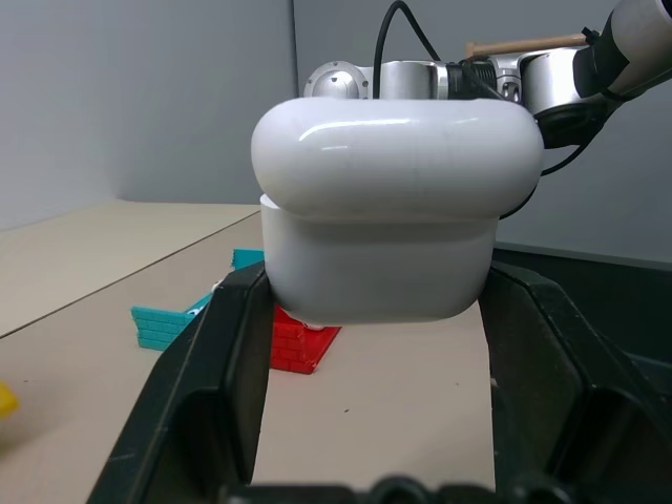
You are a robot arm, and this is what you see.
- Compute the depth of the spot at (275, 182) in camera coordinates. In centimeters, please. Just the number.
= 6.9
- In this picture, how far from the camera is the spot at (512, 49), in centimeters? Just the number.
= 36.1
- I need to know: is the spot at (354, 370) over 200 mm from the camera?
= Yes.
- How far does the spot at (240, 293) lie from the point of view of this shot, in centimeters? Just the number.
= 7.7
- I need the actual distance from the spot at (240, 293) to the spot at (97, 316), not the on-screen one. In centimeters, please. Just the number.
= 34.5
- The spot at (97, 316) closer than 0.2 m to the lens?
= No.
